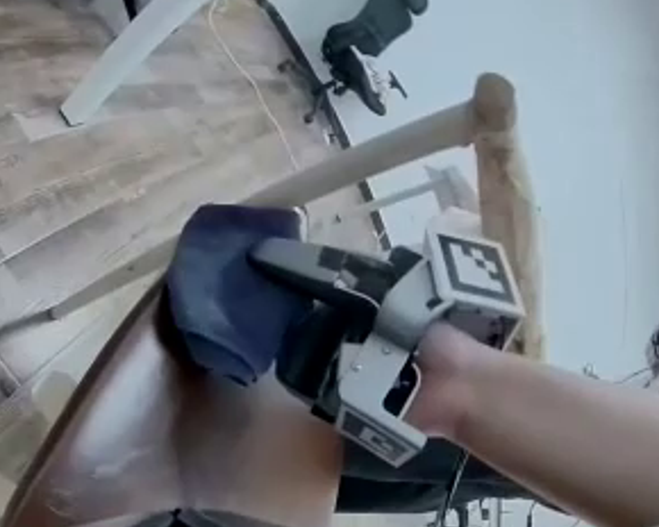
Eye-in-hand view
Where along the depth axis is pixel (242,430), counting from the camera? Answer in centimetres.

About 26.8 centimetres

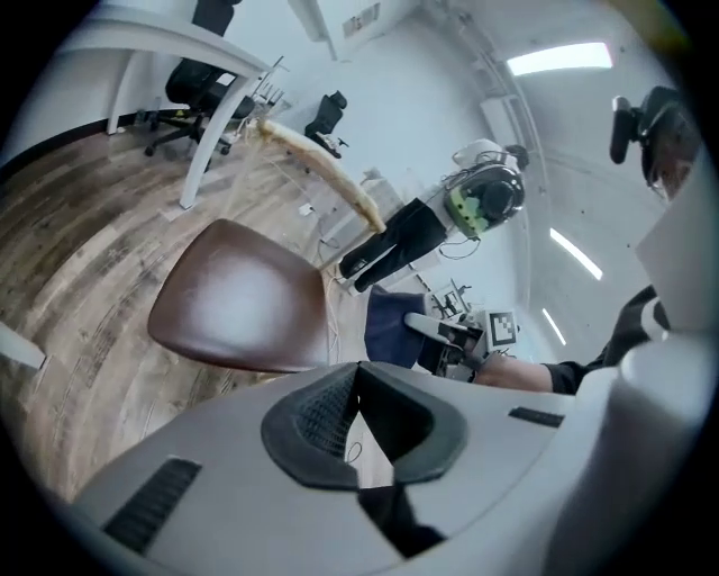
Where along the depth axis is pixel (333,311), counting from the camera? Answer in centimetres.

About 116.0 centimetres

